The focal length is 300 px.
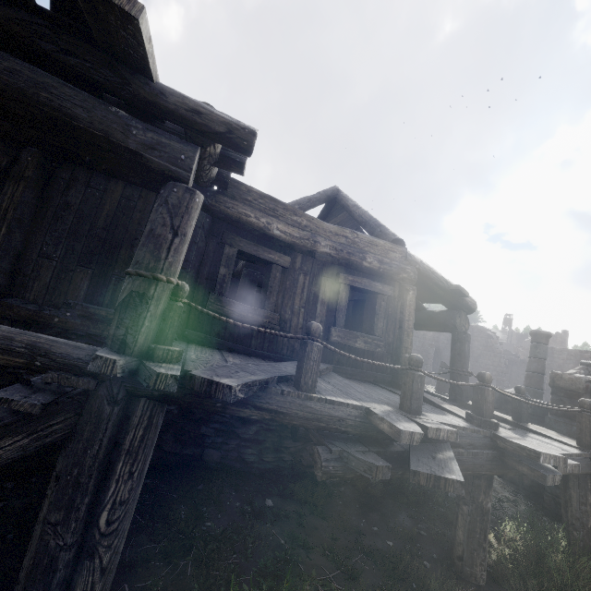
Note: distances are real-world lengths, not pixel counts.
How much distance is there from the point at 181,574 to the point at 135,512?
1026 millimetres

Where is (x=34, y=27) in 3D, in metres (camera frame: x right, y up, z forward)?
(-2.22, 2.28, 2.52)

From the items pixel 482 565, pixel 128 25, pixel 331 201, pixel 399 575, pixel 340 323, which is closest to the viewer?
pixel 128 25

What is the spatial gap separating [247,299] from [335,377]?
5.15 m

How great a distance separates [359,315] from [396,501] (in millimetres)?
4169

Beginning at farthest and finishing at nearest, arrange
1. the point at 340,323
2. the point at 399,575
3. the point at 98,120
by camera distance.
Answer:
the point at 340,323, the point at 399,575, the point at 98,120

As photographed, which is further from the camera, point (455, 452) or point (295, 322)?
point (295, 322)

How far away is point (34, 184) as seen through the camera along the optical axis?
4297 millimetres

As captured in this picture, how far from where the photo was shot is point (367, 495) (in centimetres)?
543

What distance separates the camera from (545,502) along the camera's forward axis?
647cm

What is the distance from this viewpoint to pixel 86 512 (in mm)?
2391

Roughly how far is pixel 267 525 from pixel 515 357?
41.3 meters

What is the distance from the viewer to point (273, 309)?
5.55 meters

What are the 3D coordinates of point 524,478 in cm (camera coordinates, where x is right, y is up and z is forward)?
(558, -448, 722)

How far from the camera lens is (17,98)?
2547 mm

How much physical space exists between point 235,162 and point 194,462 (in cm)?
467

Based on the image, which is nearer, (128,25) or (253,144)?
(128,25)

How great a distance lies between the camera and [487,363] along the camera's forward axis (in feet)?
92.5

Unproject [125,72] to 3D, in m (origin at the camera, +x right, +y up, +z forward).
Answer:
(-1.59, 2.09, 2.76)

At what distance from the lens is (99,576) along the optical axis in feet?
7.98

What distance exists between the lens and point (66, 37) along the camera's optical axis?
103 inches

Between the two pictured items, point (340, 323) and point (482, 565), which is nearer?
point (482, 565)

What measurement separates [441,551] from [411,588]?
1.20m
